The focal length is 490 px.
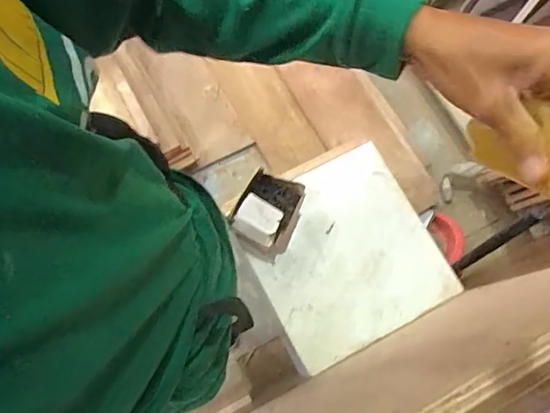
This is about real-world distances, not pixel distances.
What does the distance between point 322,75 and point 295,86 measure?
0.301ft

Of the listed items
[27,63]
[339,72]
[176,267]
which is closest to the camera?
[27,63]

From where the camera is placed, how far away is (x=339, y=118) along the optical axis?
1566mm

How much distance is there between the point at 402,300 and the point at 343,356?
0.509 ft

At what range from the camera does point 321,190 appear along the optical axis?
1.004m

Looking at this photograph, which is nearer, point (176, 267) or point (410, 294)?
point (176, 267)

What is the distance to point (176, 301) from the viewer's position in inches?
16.15

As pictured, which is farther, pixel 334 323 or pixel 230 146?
pixel 230 146

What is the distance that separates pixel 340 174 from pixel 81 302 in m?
0.787

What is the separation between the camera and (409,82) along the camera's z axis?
1570 millimetres

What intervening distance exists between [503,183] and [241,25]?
48.50 inches

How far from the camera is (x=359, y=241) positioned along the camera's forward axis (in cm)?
98.2

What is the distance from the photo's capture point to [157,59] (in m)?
1.545

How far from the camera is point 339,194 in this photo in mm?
1004

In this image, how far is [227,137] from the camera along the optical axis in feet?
5.060

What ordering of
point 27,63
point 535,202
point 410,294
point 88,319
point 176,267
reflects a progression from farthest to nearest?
point 535,202 → point 410,294 → point 176,267 → point 88,319 → point 27,63

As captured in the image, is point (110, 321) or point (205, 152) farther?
point (205, 152)

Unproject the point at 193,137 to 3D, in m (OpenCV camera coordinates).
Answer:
(-0.253, -0.213, 1.538)

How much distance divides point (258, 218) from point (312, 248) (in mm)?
142

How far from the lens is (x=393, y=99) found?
1629mm

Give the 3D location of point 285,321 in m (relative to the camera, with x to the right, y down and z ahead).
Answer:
(0.021, 0.219, 0.940)

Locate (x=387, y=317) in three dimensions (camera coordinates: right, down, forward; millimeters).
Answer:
(211, 210, 929)

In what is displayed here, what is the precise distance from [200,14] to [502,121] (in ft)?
0.754
